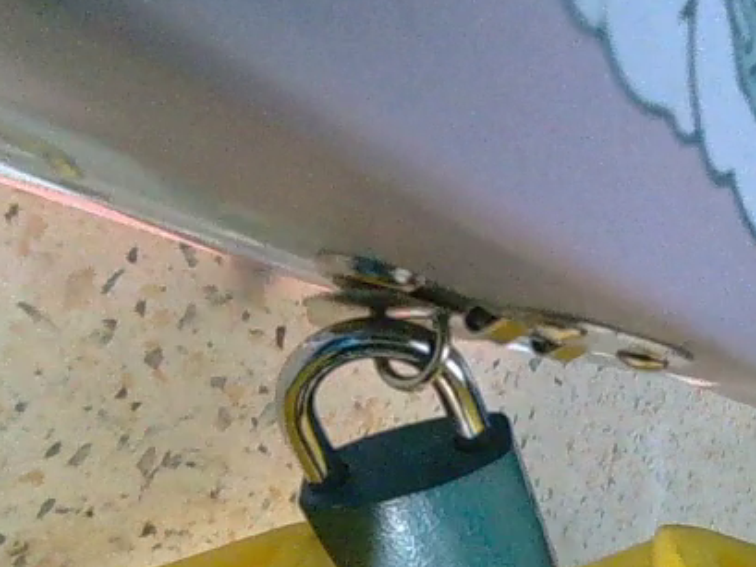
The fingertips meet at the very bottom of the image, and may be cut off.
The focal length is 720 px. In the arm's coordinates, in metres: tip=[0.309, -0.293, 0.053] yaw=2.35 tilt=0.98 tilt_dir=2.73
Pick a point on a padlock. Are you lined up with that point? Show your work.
Padlock: pixel (429, 530)
Where the gripper would land, going straight down: (293, 484)
Offset right in the picture ≈ -0.014 m (measured parallel to the ground, though from here the point appears right of the landing spot)
Offset up in the picture ≈ 0.011 m (measured parallel to the ground, though from here the point appears below the landing spot)
Picture right, in the arm's axes = (cos(yaw), sin(yaw)) = (cos(2.35), sin(2.35)) = (-0.703, 0.711)
Picture up, in the arm's axes = (-sin(yaw), cos(yaw)) = (-0.711, -0.703)
Move = offset right · picture right + offset up · picture up = -0.014 · (-0.703, 0.711) + 0.011 · (-0.711, -0.703) = (0.002, -0.018) m
Goal = tip + move = (0.309, -0.293) + (0.002, -0.018) = (0.311, -0.311) m
Distance to move = √(0.002² + (-0.018)²) = 0.018 m
Lined up (within 0.02 m)? 0.018 < 0.02, so yes
